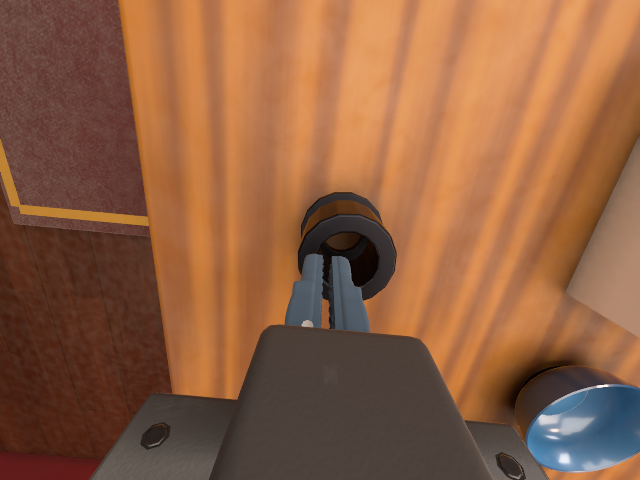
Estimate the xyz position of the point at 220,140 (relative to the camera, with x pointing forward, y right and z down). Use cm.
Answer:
(22.6, -8.7, -8.7)

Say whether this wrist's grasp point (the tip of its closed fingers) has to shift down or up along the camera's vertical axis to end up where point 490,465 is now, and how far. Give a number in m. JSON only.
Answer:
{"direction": "down", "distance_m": 0.025}

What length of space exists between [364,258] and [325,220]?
6.5cm

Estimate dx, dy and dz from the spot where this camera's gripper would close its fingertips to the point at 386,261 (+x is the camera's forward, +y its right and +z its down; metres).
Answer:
(0.016, 0.043, -0.002)

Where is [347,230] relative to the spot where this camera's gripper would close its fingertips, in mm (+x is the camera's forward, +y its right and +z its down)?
(9, 15, -24)

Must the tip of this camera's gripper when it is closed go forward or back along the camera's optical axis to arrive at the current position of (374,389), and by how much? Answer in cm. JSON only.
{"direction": "back", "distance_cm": 13.1}

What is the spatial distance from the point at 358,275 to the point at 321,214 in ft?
0.19

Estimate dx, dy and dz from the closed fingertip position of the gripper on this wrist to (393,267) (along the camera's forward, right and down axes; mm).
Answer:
(17, 49, 2)

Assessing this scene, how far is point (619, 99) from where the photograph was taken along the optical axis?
0.682 ft

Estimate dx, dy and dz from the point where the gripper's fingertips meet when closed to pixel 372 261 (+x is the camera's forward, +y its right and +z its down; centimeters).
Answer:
(3.2, 3.7, -0.1)

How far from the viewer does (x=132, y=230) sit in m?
1.07

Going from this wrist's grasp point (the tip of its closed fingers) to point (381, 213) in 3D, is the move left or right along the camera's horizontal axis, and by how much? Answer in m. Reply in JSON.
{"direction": "right", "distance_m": 0.054}

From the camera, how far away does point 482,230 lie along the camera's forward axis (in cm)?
24.7

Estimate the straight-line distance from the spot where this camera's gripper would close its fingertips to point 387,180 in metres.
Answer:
0.11

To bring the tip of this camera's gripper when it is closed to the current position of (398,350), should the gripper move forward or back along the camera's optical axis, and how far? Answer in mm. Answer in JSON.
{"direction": "back", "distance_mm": 123}

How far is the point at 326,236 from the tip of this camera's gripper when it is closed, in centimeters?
2.3

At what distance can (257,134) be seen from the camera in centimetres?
22.4

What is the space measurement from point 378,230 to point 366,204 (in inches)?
2.49

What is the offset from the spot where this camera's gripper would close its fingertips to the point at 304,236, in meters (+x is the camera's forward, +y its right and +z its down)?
(0.012, -0.015, -0.020)

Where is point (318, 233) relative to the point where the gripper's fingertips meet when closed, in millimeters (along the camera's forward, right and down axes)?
(10, -5, -22)
